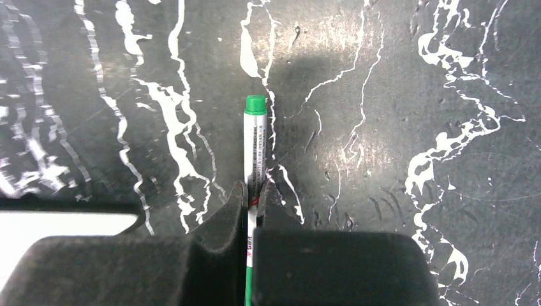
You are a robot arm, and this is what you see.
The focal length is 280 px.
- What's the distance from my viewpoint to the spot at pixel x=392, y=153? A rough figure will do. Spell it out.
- seventeen centimetres
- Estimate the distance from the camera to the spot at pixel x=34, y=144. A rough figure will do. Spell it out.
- nineteen centimetres
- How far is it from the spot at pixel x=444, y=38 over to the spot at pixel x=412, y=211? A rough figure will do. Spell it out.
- ten centimetres
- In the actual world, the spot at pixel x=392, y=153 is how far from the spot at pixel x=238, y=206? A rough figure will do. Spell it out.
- eleven centimetres
